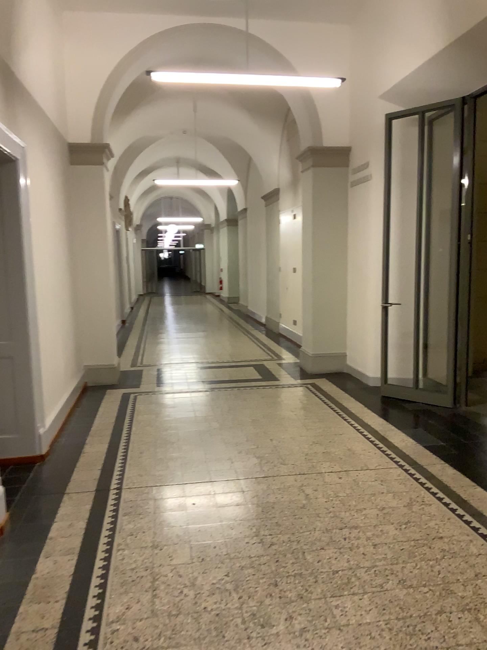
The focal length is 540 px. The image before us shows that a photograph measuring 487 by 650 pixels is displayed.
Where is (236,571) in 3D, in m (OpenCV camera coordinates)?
(-0.03, 1.28, 2.71)

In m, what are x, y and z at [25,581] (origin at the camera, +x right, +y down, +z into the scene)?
(-1.07, 1.29, 2.63)

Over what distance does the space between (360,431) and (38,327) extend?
306 centimetres

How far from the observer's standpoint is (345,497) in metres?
3.51

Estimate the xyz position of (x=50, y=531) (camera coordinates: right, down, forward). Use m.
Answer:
(-1.11, 1.23, 3.11)

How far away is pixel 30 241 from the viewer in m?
4.25

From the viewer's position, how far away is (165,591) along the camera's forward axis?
101 inches

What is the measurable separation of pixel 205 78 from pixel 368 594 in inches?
143

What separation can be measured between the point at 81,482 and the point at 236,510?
117cm

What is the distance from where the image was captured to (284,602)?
8.13ft

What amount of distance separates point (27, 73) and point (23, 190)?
3.50 feet

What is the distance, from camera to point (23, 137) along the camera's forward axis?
4.02 metres

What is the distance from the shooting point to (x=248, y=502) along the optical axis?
347 centimetres

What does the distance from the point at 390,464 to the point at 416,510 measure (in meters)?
0.74

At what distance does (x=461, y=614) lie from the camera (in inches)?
93.1

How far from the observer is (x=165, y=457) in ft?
14.1

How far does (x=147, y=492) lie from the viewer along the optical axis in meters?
3.64
